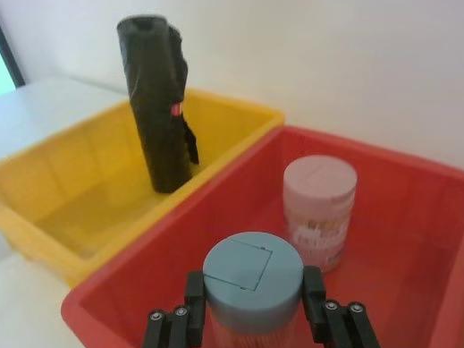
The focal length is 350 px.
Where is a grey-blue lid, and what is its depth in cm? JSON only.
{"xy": [253, 269], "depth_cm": 16.6}
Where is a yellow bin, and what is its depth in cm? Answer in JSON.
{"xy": [71, 199], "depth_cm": 36.6}
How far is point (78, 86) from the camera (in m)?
0.617
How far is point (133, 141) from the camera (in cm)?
40.8
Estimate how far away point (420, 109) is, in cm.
33.7
